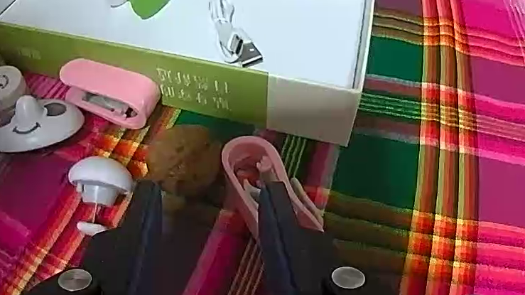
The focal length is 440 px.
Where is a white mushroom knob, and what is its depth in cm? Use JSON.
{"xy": [99, 177], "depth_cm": 15.8}
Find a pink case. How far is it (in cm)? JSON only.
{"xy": [109, 92], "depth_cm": 19.3}
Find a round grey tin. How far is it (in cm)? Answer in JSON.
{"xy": [1, 87], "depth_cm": 20.3}
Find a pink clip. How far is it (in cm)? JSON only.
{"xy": [256, 169], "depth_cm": 17.0}
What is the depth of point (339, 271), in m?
0.078
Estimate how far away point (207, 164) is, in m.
0.164
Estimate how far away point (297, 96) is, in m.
0.174
